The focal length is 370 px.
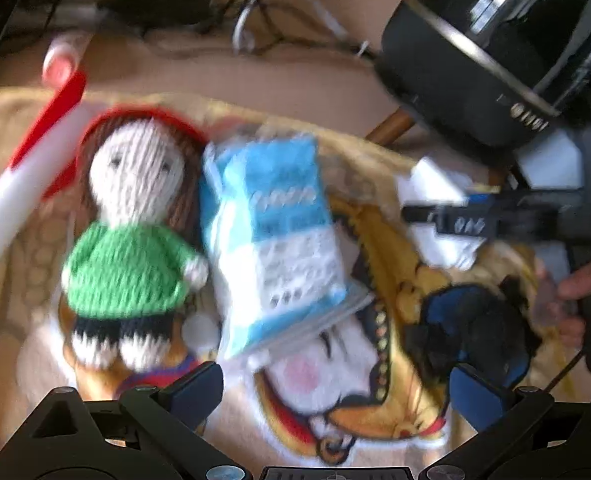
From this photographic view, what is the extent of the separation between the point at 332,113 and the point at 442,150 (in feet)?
0.491

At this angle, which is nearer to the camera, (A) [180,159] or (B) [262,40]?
(A) [180,159]

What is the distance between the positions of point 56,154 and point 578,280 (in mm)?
312

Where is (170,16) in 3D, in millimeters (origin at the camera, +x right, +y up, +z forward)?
(-138, 240, 335)

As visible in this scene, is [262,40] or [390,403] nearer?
[390,403]

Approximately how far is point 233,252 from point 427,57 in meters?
0.245

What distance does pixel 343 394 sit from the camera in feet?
0.642

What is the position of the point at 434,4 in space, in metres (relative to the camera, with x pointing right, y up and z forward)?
(0.115, 0.213, 0.269)

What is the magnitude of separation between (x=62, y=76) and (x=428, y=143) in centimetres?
38.8

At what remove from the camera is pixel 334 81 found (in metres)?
0.416

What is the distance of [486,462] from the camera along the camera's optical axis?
2.26 inches

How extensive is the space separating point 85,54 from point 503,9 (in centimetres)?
37.5

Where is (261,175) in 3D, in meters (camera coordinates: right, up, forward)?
(-0.017, 0.032, 0.183)

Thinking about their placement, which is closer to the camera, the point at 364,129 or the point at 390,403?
the point at 390,403

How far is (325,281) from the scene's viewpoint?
0.187 metres

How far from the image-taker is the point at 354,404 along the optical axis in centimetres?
19.4

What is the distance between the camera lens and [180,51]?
0.339m

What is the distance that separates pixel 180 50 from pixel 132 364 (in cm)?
31.5

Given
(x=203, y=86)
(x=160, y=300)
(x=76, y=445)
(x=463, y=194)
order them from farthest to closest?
(x=203, y=86) > (x=463, y=194) > (x=160, y=300) > (x=76, y=445)

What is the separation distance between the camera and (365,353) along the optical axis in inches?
8.52

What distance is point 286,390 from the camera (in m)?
0.185

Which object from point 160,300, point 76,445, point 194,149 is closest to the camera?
point 76,445

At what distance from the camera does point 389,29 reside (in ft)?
1.061
